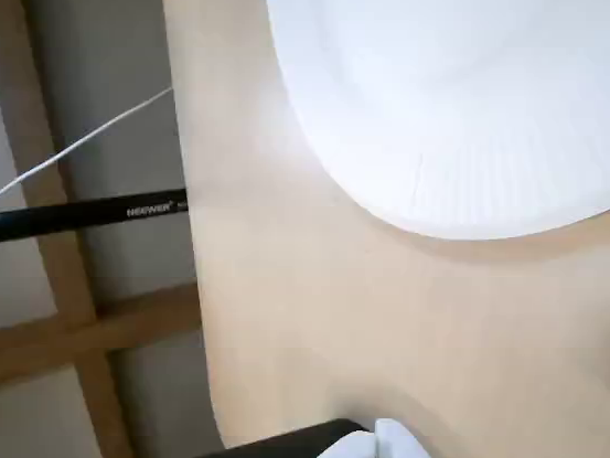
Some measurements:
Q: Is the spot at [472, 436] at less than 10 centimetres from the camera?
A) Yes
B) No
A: B)
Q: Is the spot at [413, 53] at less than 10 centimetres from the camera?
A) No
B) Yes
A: A)
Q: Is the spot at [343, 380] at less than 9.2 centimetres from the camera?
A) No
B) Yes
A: A)
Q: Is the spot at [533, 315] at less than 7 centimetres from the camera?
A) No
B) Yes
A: A)
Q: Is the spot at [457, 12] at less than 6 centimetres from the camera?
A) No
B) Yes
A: A)
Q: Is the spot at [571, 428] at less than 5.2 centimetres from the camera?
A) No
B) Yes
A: A)
